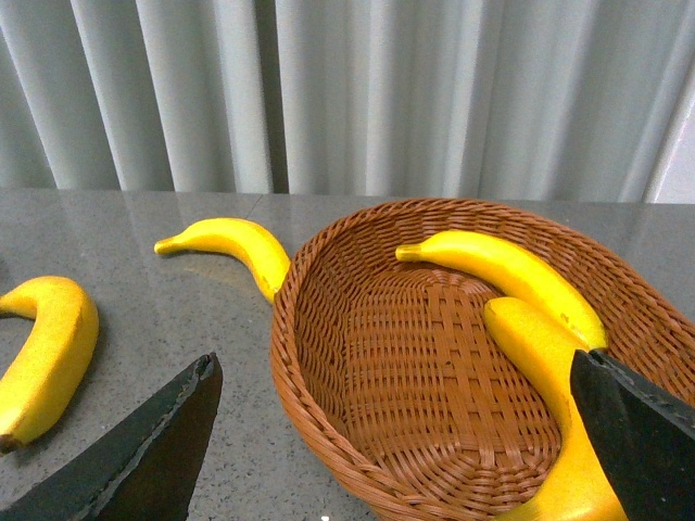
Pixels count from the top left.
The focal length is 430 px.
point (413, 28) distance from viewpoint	545 mm.
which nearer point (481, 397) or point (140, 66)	Point (481, 397).
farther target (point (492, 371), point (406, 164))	Point (406, 164).
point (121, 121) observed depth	601 mm.
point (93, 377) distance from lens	311 mm.
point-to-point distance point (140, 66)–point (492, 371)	587 mm.
